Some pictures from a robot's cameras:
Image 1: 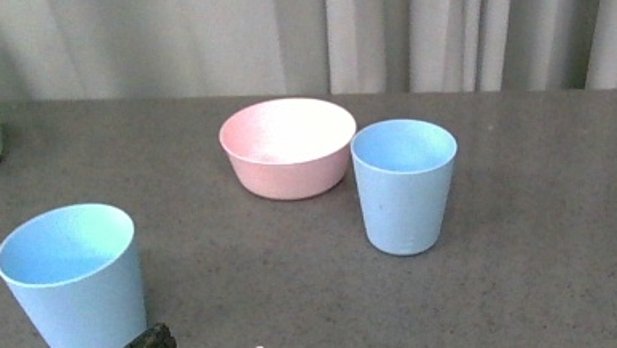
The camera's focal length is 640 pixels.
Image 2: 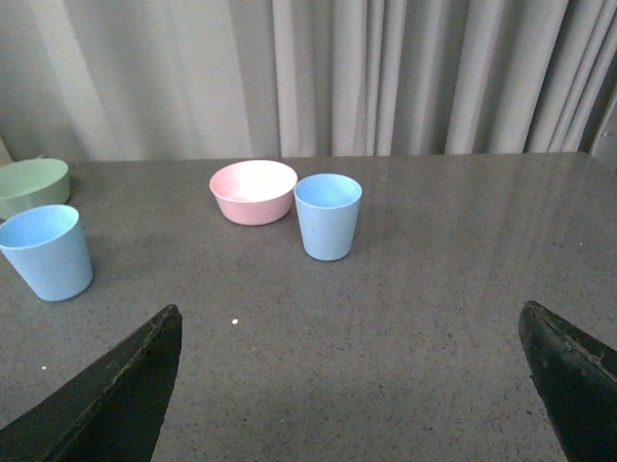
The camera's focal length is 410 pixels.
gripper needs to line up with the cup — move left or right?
left
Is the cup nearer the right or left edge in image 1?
left
